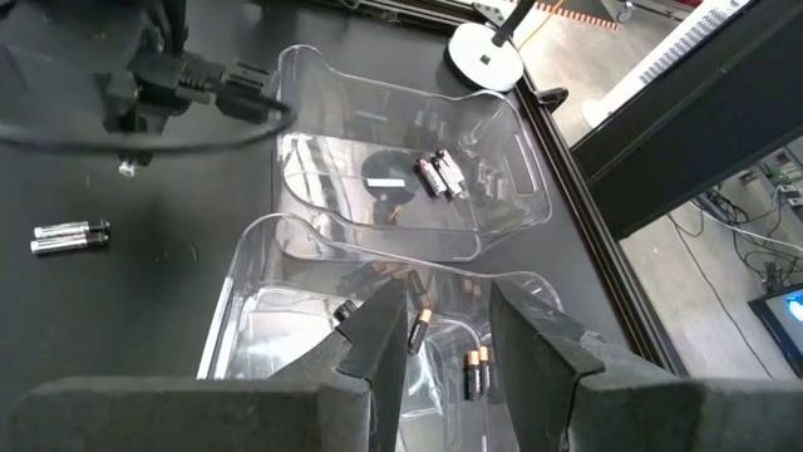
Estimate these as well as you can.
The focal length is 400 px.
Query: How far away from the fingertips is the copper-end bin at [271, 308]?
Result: 0.267 m
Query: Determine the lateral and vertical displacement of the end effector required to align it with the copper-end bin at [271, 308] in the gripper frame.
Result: left: 0.127 m, down: 0.127 m
